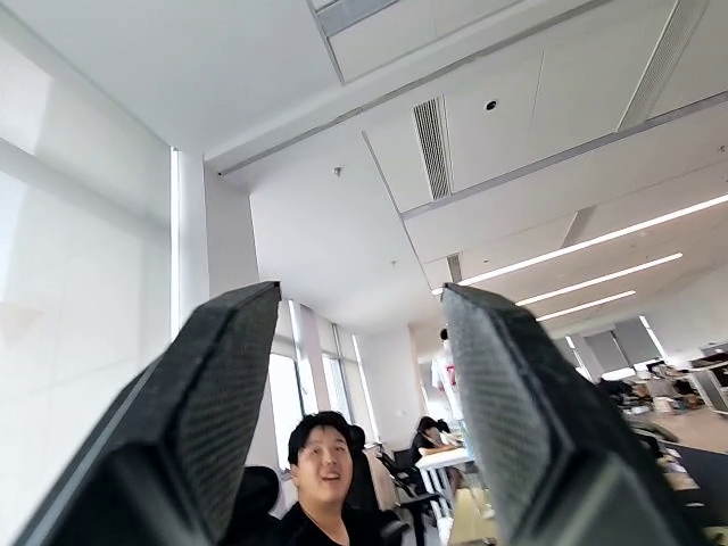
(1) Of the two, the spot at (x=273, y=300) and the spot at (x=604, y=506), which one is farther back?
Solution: spot at (x=273, y=300)
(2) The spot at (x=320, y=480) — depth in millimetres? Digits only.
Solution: 994
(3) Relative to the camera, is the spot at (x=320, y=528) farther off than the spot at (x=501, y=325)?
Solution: Yes
